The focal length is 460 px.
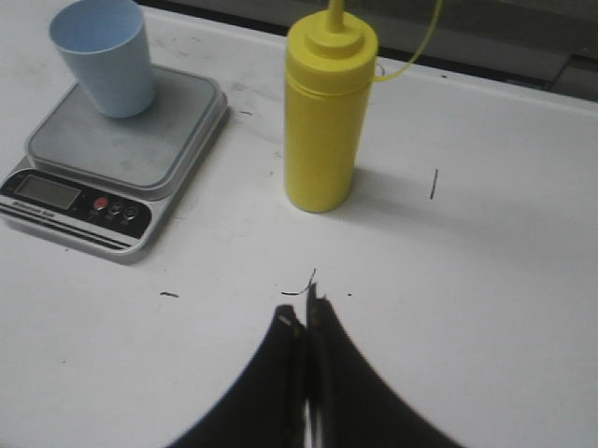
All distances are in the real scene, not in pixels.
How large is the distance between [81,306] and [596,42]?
0.529 m

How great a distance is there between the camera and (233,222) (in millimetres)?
418

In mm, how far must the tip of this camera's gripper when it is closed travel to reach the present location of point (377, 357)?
259

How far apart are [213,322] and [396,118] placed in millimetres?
287

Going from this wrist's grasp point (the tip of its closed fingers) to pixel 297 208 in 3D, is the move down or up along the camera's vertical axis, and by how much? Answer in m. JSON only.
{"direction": "up", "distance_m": 0.036}

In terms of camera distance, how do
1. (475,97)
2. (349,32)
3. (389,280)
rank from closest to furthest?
1. (349,32)
2. (389,280)
3. (475,97)

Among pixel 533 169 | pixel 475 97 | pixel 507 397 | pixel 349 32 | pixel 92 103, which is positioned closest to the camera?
pixel 349 32

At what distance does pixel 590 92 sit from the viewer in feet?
1.687

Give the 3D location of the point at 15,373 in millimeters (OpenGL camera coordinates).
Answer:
(-208, -119, -343)

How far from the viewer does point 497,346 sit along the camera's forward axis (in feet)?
1.187

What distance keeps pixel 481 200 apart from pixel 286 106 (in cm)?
21.9

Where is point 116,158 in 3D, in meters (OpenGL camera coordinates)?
(-0.159, 0.049, -0.409)

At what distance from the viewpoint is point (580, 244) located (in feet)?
1.360

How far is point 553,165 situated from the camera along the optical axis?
46.3cm

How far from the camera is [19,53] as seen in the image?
0.539 m

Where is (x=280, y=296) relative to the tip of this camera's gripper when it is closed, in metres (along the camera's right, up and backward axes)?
(-0.016, -0.037, -0.265)

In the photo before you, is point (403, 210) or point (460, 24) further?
point (460, 24)

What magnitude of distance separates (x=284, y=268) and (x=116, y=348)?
14.5 centimetres

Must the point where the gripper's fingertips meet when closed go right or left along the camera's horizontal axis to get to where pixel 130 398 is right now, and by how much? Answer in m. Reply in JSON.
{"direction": "left", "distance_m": 0.123}

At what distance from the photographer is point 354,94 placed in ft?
1.002

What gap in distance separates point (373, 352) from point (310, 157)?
0.159 metres

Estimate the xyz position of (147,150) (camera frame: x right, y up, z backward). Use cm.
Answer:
(-13.3, 5.6, -41.4)

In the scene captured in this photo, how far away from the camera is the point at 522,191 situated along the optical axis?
445 mm

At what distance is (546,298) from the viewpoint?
15.15 inches

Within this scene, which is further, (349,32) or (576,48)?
(576,48)

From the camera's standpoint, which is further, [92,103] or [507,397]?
[92,103]

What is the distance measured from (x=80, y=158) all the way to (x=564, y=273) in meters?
0.432
